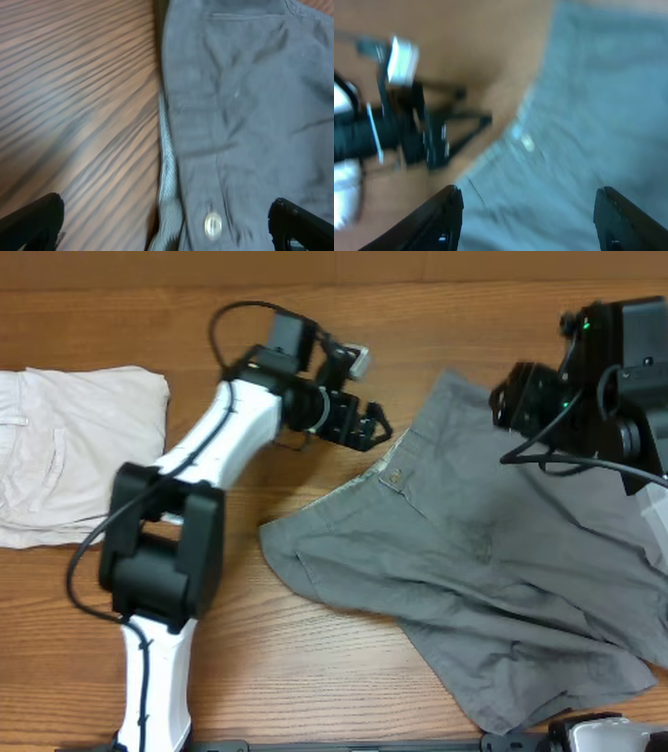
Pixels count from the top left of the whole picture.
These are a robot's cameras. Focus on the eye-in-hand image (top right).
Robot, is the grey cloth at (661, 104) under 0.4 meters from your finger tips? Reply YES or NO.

YES.

